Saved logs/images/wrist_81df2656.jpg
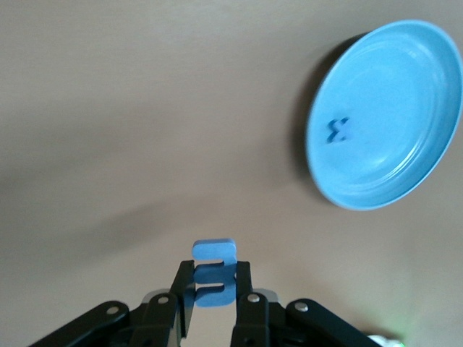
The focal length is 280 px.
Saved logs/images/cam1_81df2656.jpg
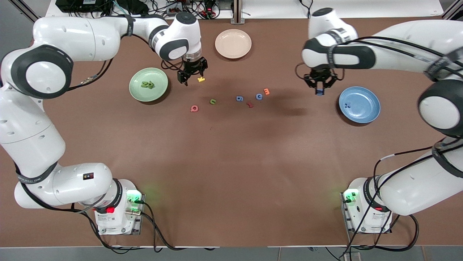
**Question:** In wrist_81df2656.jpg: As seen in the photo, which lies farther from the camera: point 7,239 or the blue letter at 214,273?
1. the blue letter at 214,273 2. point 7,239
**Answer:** 2.

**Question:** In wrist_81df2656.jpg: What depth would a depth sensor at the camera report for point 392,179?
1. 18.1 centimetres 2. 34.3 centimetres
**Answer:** 2.

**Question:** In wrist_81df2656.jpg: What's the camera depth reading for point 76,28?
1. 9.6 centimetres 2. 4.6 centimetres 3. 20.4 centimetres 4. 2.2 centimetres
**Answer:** 3.

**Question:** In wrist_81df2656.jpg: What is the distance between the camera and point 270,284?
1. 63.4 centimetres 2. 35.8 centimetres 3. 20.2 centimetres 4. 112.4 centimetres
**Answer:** 2.

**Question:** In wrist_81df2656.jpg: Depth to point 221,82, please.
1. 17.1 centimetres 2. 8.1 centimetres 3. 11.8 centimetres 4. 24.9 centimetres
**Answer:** 4.

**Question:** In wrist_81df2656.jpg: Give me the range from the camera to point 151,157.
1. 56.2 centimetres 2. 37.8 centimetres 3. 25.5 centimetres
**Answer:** 3.

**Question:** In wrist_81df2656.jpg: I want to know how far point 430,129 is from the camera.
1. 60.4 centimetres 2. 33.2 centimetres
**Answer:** 2.

